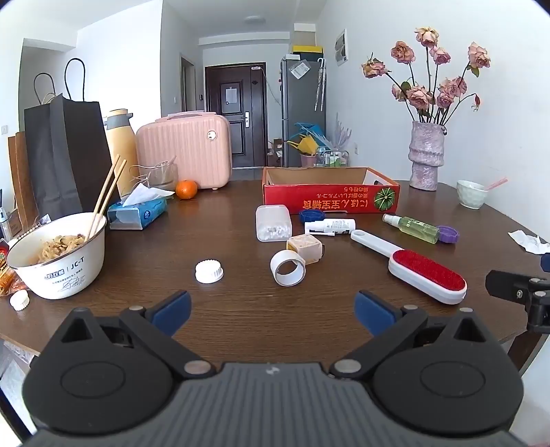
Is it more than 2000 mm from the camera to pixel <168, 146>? No.
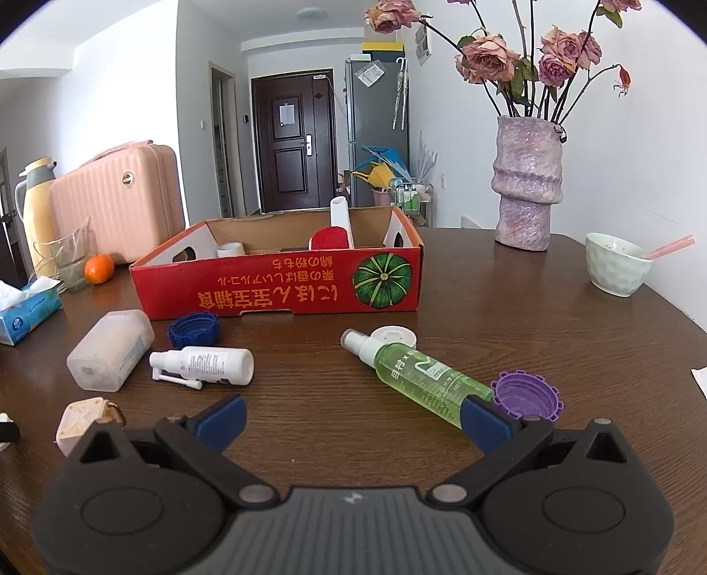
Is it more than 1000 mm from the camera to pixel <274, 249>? No.
